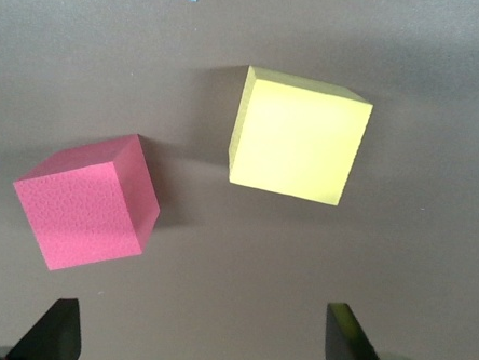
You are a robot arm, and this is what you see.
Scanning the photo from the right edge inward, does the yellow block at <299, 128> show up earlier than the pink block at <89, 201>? yes
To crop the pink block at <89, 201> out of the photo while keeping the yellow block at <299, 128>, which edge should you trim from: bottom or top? bottom
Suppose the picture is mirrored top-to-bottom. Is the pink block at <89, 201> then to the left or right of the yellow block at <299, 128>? left
